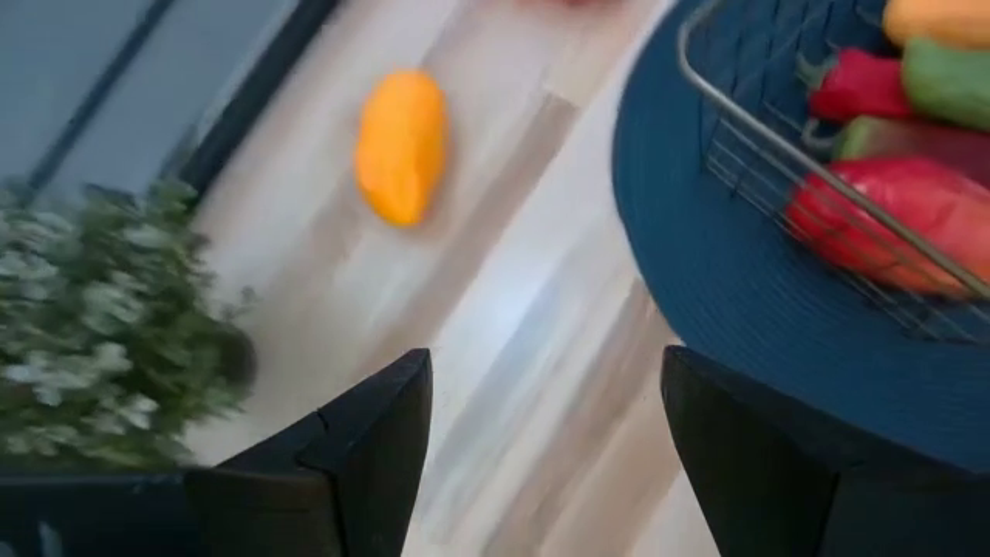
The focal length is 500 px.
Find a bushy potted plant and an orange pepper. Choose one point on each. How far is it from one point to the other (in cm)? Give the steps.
Bushy potted plant: pixel (126, 355), depth ≈ 20.5 cm
Orange pepper: pixel (399, 155), depth ≈ 32.2 cm
Offset across the image ≈ 14.4 cm
Depth offset = 32.2 − 20.5 = 11.7 cm
Straight-line distance = √(offset across the image² + depth offset²) = √(14.4² + 11.7²) = 18.6 cm
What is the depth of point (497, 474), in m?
0.324
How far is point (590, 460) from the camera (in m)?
0.314
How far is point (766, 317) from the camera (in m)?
0.308
